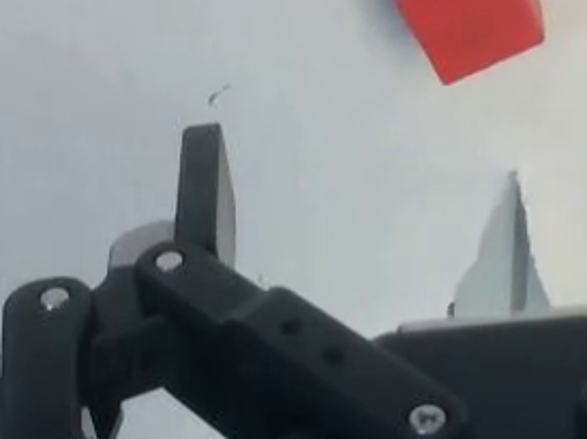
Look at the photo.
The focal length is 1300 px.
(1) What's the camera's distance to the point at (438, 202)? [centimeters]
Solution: 68.4cm.
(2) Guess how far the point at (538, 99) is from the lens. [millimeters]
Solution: 640mm.
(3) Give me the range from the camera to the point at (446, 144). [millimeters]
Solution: 661mm.
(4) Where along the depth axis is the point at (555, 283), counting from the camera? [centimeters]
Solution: 71.5cm.
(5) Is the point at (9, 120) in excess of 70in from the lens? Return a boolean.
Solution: False
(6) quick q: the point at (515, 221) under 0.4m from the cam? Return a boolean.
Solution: False
